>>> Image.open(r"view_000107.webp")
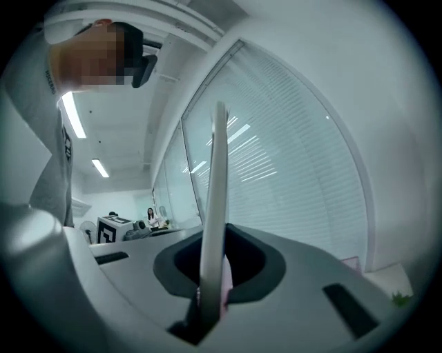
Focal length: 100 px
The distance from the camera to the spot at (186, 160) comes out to 107 cm.
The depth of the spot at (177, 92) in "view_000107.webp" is 133 cm.
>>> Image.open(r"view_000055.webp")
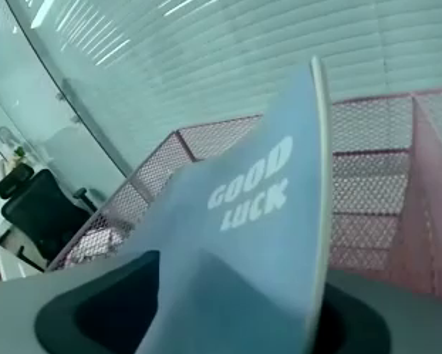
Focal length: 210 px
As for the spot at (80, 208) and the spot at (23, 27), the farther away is the spot at (80, 208).
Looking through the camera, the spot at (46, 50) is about 52 cm away.
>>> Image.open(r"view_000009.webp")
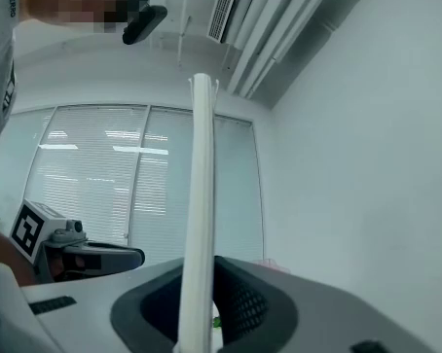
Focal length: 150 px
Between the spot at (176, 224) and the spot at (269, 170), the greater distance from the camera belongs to the spot at (269, 170).
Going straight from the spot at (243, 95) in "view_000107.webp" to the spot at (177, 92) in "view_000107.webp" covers 141 cm.
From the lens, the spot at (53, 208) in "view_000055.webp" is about 125 cm away.
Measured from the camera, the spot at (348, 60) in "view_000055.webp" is 30 cm away.
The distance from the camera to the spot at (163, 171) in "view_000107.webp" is 202 cm.
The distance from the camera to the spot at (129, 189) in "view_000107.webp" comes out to 376 cm.
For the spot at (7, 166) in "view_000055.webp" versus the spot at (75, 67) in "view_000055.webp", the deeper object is the spot at (7, 166) in "view_000055.webp".
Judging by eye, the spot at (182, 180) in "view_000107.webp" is 122 cm from the camera.
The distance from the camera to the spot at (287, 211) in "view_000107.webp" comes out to 41 cm.
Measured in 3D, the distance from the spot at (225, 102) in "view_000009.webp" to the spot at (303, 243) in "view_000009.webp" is 155 cm.
